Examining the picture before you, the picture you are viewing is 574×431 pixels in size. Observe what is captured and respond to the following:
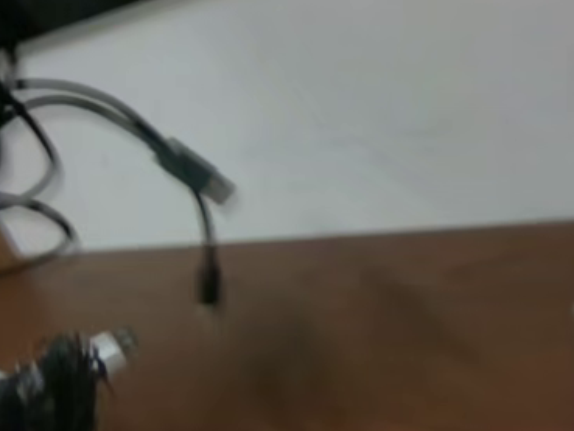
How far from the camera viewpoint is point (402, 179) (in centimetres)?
65.2

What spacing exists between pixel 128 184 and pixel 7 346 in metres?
0.29

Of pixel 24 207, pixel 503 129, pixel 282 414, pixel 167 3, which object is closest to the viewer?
pixel 282 414

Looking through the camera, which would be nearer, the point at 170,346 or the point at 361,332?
the point at 361,332

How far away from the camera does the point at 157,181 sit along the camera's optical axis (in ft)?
2.74

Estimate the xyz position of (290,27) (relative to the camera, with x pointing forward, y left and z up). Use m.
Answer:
(0.619, -0.005, 0.233)

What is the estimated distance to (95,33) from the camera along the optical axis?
0.75 metres

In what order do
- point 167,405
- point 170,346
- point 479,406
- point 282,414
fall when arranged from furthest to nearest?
1. point 170,346
2. point 167,405
3. point 282,414
4. point 479,406

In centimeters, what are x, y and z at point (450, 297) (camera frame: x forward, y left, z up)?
(52.6, -17.4, -8.8)

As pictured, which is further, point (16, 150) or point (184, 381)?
point (16, 150)

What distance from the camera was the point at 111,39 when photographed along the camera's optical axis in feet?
2.44

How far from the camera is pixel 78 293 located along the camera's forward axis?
2.716ft

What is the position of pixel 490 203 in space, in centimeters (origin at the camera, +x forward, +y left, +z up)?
(61.6, -25.7, 1.6)

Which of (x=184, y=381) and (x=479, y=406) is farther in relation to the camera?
(x=184, y=381)

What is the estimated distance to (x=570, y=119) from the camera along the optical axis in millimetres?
532

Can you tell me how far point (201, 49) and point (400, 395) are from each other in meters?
0.51

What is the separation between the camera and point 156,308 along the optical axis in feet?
2.30

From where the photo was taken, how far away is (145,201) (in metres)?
0.87

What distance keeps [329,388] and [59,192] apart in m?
0.69

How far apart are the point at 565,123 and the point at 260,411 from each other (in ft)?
1.45

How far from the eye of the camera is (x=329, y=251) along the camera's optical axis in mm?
704

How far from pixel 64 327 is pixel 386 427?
1.678ft

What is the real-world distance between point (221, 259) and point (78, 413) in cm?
68.8
